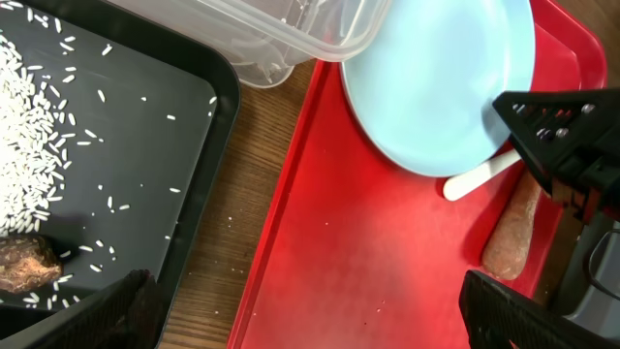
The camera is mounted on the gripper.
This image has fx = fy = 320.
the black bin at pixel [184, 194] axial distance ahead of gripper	0.108 m
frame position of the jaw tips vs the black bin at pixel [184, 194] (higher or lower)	lower
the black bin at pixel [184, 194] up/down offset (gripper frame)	down 0.029 m
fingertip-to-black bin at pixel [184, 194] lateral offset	left 0.082 m
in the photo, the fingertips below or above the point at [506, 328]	above
